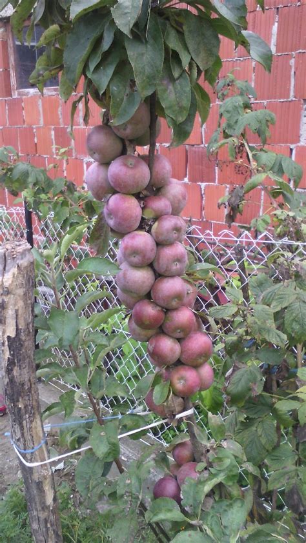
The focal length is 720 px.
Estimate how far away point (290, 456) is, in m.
1.32
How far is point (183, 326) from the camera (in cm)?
115.5
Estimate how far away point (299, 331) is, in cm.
127.6
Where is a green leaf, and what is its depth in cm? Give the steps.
Pixel: (147, 56)
Endpoints: (143, 97), (151, 12)
Apparent size = √((151 − 143)² + (97 − 12)²) = 85 px
True size ≈ 12.4 cm
Depth = focal length × true size / apparent size = 720 × 12.4 / 85 = 105.0 cm
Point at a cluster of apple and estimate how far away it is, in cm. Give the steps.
Pixel: (153, 264)
Endpoints: (121, 125), (179, 493)
Apparent size = √((179 − 121)² + (493 − 125)²) = 373 px
True size ≈ 59.2 cm
Depth = focal length × true size / apparent size = 720 × 59.2 / 373 = 114.3 cm
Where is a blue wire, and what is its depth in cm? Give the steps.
Pixel: (62, 425)
Endpoints: (12, 444), (132, 409)
Apparent size = √((132 − 12)² + (444 − 409)²) = 125 px
True size ≈ 25.5 cm
Depth = focal length × true size / apparent size = 720 × 25.5 / 125 = 146.9 cm
